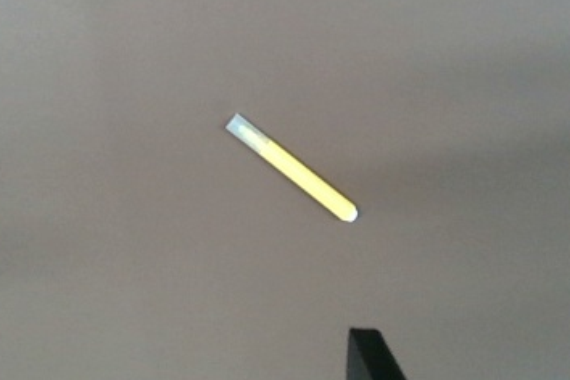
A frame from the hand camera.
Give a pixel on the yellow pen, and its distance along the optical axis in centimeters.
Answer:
<292, 168>, 50.9 cm
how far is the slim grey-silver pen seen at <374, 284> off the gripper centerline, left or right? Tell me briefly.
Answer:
I can't tell, because I don't see any slim grey-silver pen.
